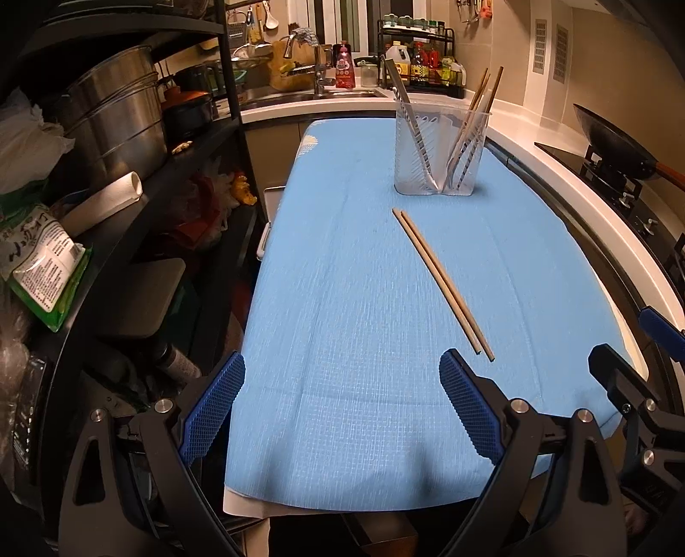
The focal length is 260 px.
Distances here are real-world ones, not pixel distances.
distance from the spot at pixel (x=485, y=79) to the spot at pixel (x=243, y=289)? Use a full sentence.
The segment joining the spot at pixel (x=485, y=79) and the spot at pixel (x=243, y=289) has a length of 35.0 inches.
Quick one: the spot at pixel (x=142, y=321) or the spot at pixel (x=351, y=350), which is farther out from the camera? Use a full sentence.
Between the spot at pixel (x=142, y=321) and the spot at pixel (x=351, y=350), the one that lies farther from the camera is the spot at pixel (x=142, y=321).
what is distance of the spot at pixel (x=485, y=79) to the camera
Use a full sentence.
The range from the camera to the spot at pixel (x=485, y=79) is 11.1 inches.
